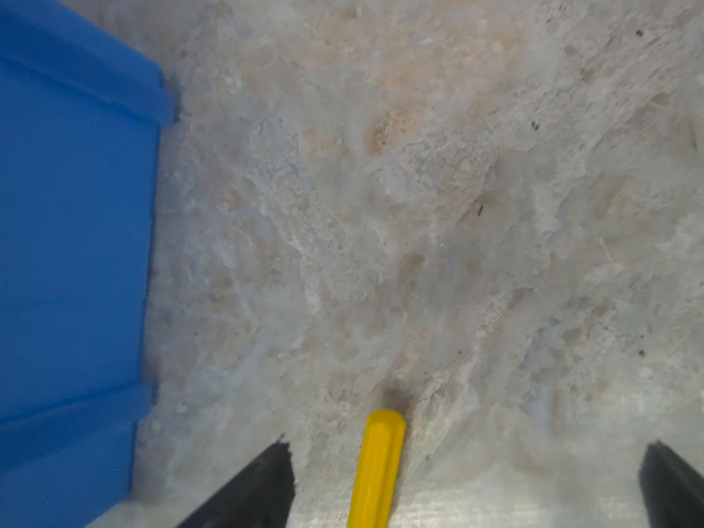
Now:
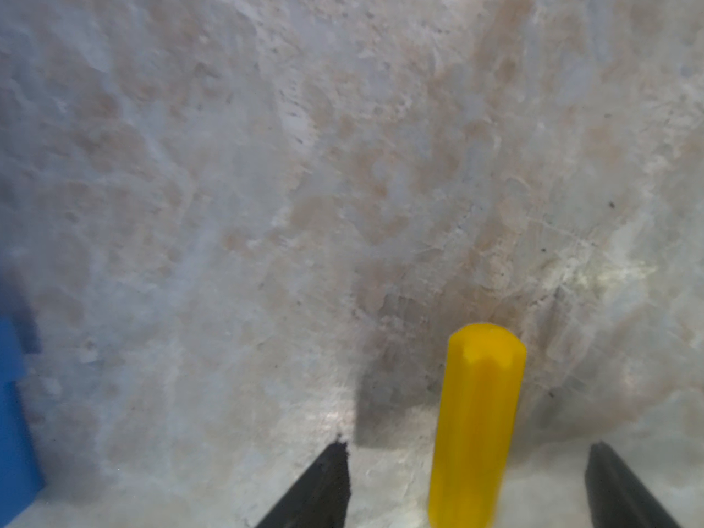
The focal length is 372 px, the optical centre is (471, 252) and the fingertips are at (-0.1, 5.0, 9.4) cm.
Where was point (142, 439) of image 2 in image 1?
[196, 464]
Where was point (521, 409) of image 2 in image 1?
[409, 466]
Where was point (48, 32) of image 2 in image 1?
[210, 249]
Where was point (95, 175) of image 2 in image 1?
[213, 313]
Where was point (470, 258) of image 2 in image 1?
[388, 373]
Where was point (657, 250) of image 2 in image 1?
[482, 378]
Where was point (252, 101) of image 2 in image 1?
[294, 287]
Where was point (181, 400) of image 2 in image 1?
[224, 441]
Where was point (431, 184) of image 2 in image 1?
[372, 333]
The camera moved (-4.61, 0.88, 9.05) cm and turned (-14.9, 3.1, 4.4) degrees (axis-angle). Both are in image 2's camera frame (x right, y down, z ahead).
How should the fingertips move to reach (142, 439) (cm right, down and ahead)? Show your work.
Match in image 1: (196, 464)
Lens distortion: small
Corrected for the turn = (196, 464) rotated by (14.9, -3.1, -4.4) degrees = (209, 374)
Parallax in x = 209 − 142 = 67 px
Pixels from centre = 209 − 471 = -262 px
Depth = (focal length × move right − pixels from centre × move ahead) / parallax = (372 × (-4.61) − (-262) × 9.05) / 67 = (-1714.92 − (-2371.1)) / 67 = 656.18 / 67 = 9.8 cm
Right of the camera ≈ -8.7 cm
Down from the camera ≈ 4.7 cm
From the fingertips = (right, down, depth) − fingertips = (-8.7, 4.7, 9.8) − (-0.1, 5.0, 9.4) = (-8.6, -0.3, 0.4) cm
Between the fingers? no
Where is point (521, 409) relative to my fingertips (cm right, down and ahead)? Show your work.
Match in image 1: (409, 466)
Lens distortion: small
Corrected for the turn = (409, 466) rotated by (14.9, -3.1, -4.4) degrees = (407, 357)
Parallax in x = 407 − 521 = -114 px
Pixels from centre = 407 − 471 = -64 px
Depth = (focal length × move right − pixels from centre × move ahead) / parallax = (372 × (-4.61) − (-64) × 9.05) / (-114) = (-1714.92 − (-579.2)) / (-114) = -1135.72 / (-114) = 10.0 cm
Right of the camera ≈ 1.4 cm
Down from the camera ≈ 3.9 cm
From the fingertips = (right, down, depth) − fingertips = (1.4, 3.9, 10.0) − (-0.1, 5.0, 9.4) = (1.5, -1.1, 0.6) cm
Between the fingers? maybe
